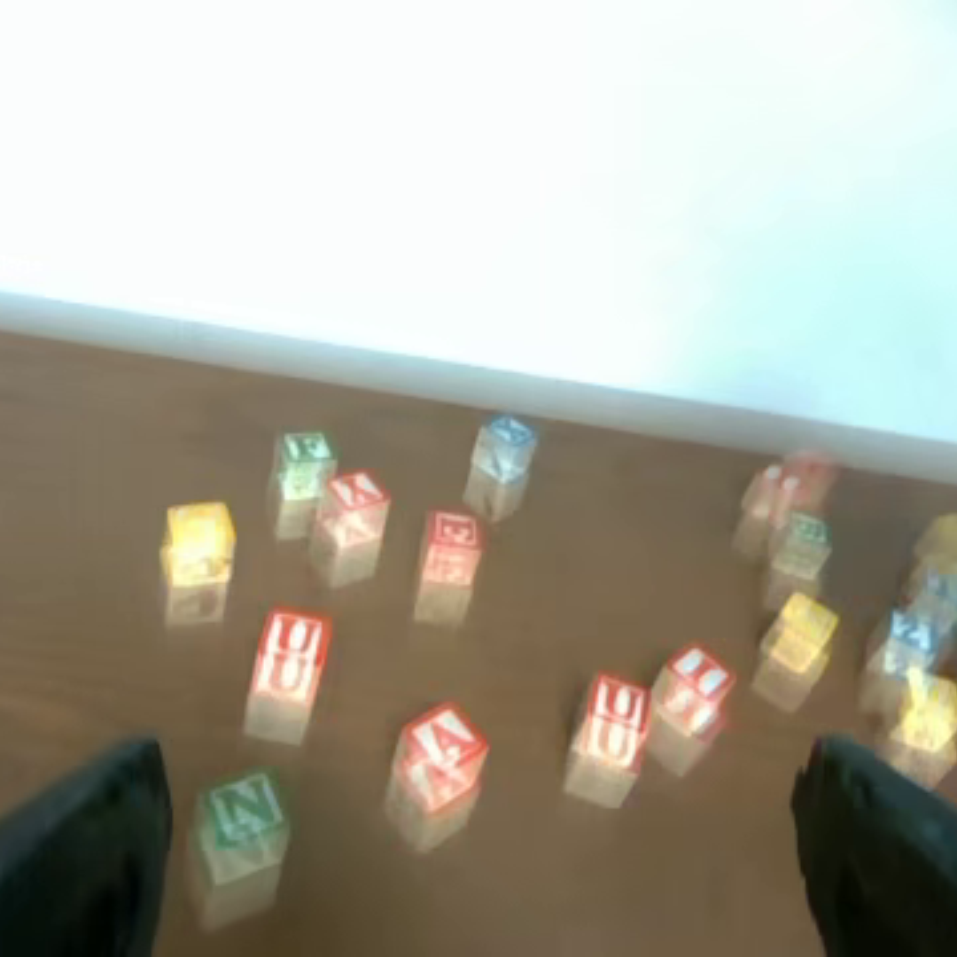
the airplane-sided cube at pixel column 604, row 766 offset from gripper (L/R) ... Right: 64 mm
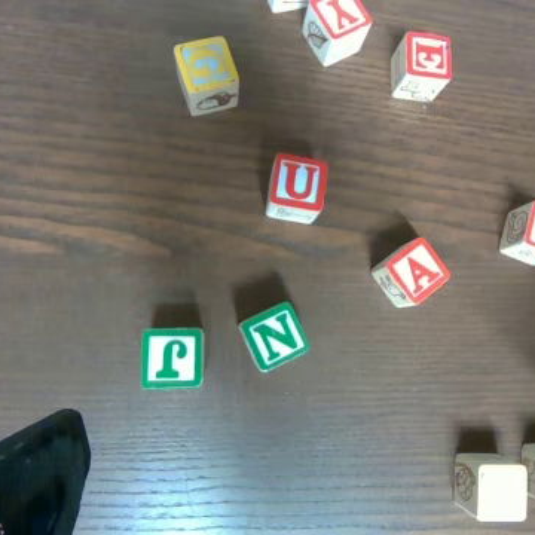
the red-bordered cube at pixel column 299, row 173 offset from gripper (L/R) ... Left: 12 mm
